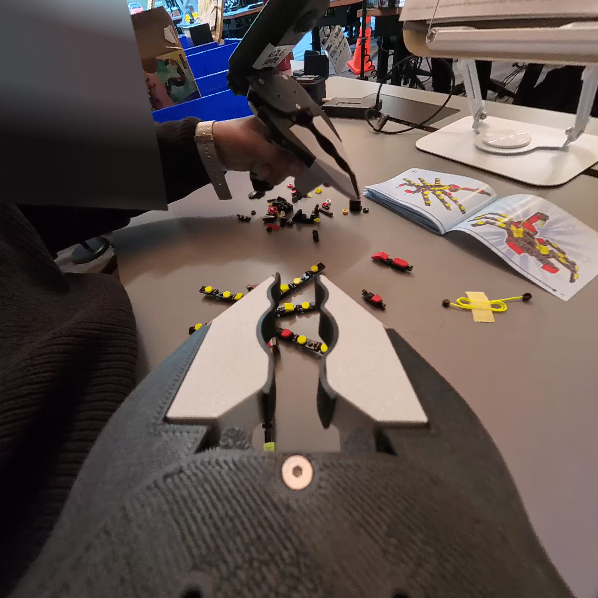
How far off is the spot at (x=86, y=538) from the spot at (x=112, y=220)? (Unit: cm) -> 43.3
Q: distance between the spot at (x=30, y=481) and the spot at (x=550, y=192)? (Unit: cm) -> 55.3
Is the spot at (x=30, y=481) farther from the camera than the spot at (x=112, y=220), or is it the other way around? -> spot at (x=112, y=220)
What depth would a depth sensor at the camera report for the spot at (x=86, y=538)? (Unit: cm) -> 4.5
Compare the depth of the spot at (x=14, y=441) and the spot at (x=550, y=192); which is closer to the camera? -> spot at (x=14, y=441)
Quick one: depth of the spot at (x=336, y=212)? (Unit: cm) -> 35.7
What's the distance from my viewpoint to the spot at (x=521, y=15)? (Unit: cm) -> 25.9
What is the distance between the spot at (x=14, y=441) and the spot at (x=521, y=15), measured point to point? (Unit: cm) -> 54.9
